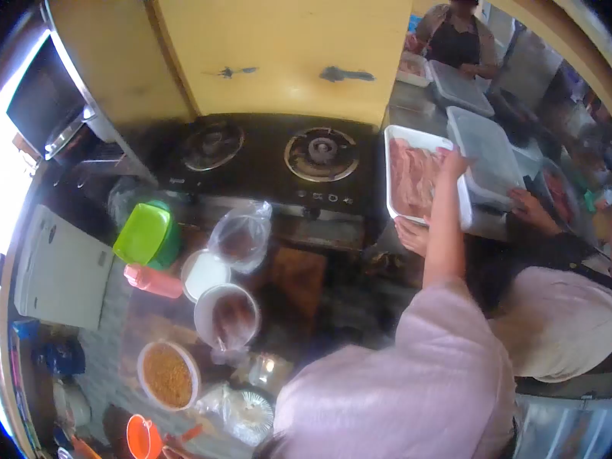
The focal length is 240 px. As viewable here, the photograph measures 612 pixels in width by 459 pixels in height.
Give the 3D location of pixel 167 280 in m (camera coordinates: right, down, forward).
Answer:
(-0.419, 0.150, 0.609)

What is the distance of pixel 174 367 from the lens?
378 mm

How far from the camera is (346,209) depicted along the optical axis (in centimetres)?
69.1

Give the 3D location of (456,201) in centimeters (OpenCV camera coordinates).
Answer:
(27.9, -5.5, 37.3)

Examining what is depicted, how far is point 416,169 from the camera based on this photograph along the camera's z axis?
576 millimetres

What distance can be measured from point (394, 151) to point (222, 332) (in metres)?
0.670

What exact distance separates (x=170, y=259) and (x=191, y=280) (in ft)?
0.312

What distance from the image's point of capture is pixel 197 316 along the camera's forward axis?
51.7 centimetres

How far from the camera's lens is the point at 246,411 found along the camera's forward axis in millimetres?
494

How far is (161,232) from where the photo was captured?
0.607 m

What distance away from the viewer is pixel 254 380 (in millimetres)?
521

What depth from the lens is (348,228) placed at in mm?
695

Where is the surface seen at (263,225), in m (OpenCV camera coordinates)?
(-0.105, -0.011, 0.583)

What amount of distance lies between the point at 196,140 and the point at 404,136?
2.345 ft

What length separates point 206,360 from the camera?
0.549 m
